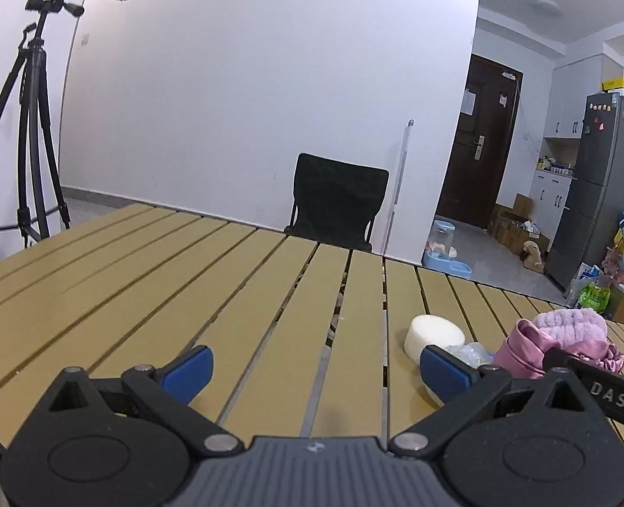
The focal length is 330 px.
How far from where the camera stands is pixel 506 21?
2.591 meters

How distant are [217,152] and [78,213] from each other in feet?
3.656

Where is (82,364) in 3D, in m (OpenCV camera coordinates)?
(-0.190, 0.089, 0.207)

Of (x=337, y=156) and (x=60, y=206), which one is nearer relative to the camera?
(x=60, y=206)

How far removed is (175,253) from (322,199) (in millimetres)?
871

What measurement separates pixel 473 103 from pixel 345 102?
2685 millimetres

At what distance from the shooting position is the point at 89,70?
1.742m

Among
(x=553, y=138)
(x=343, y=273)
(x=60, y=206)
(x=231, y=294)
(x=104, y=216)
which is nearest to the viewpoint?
(x=231, y=294)

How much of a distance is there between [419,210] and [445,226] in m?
0.207

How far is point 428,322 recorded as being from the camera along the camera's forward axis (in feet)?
1.030

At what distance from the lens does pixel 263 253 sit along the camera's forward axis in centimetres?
49.5

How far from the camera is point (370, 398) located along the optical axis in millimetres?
246

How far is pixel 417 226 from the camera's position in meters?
1.681

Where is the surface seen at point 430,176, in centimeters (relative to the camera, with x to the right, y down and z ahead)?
(61.5, -40.6, 158.7)

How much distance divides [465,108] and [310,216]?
320.0cm

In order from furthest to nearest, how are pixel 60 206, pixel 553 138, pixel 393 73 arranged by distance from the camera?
pixel 553 138
pixel 393 73
pixel 60 206

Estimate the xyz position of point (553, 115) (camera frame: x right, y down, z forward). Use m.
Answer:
(2.916, -1.733, 2.878)

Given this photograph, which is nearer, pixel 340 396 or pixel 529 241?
pixel 340 396

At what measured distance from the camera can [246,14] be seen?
58.02 inches

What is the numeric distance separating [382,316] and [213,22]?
1967 mm

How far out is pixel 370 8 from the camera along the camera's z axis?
135.4 cm

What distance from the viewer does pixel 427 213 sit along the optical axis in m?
1.647

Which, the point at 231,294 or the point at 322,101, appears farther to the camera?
the point at 322,101
